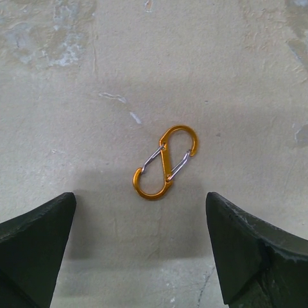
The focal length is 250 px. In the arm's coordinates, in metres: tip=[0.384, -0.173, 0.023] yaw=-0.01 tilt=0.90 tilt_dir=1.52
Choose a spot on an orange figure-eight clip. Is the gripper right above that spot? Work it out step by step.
Orange figure-eight clip: at (164, 162)
Spot straight below the gripper: (139, 197)
Gap right in the picture ≈ 0.016 m
Gap up in the picture ≈ 0.021 m
Picture right, in the arm's axes = (cos(yaw), sin(yaw)) = (cos(-0.01), sin(-0.01)) = (1.000, -0.010)
Picture up, in the arm's axes = (-sin(yaw), cos(yaw)) = (0.010, 1.000)
Move = gap right × picture right + gap up × picture up = 0.016 × (1.000, -0.010) + 0.021 × (0.010, 1.000) = (0.016, 0.021) m
New position = tip + move = (0.384, -0.173) + (0.016, 0.021) = (0.400, -0.152) m
Distance to move = √(0.016² + 0.021²) = 0.026 m
Lined up (within 0.02 m)? 0.026 ≥ 0.02, so no
